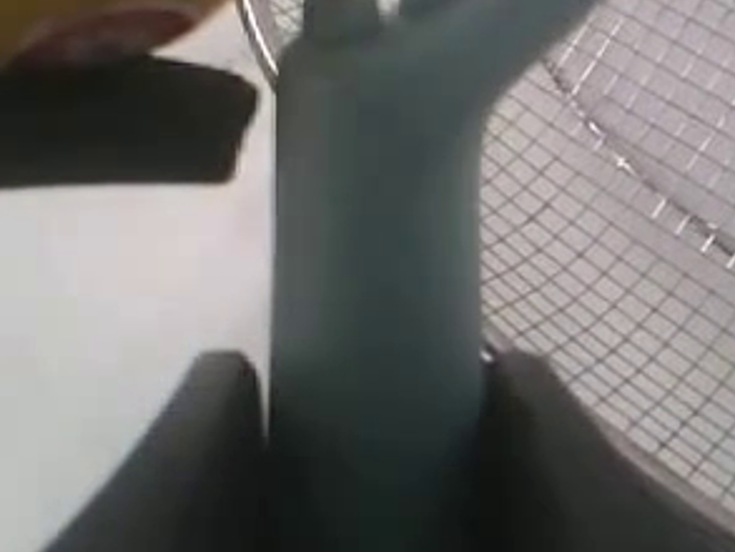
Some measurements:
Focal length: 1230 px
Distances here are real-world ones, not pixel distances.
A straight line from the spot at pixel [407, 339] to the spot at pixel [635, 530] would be 2 centimetres long.
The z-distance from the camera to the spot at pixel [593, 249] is 29 centimetres.
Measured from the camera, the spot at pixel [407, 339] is 10 centimetres away.
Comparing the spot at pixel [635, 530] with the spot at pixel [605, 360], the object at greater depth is the spot at pixel [605, 360].
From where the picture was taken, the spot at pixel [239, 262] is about 32 centimetres away.
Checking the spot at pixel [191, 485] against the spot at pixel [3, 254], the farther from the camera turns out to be the spot at pixel [3, 254].
